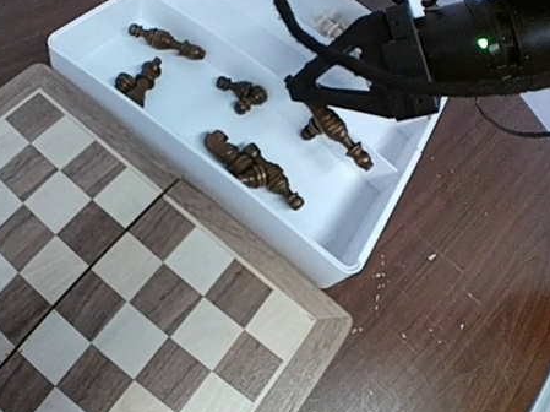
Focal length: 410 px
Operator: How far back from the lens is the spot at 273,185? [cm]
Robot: Approximately 28.7 centimetres.
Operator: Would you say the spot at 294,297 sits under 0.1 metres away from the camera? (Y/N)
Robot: N.
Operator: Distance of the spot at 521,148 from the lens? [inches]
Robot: Approximately 18.3 inches.
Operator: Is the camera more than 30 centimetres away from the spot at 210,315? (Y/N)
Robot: N.
